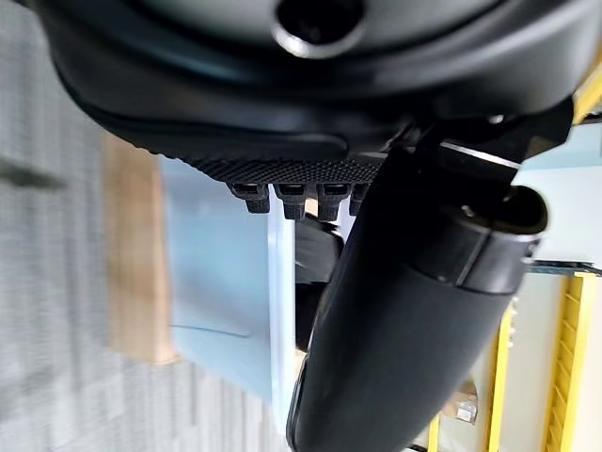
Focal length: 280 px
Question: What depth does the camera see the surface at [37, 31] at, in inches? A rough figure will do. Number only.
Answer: 18

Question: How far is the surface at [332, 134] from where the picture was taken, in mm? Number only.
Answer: 57

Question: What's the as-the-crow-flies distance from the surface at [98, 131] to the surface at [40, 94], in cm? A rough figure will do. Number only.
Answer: 10

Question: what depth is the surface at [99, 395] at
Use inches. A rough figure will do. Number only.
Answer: 23

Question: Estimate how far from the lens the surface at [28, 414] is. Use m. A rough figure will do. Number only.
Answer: 0.49

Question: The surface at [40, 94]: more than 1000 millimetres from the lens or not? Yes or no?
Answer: No

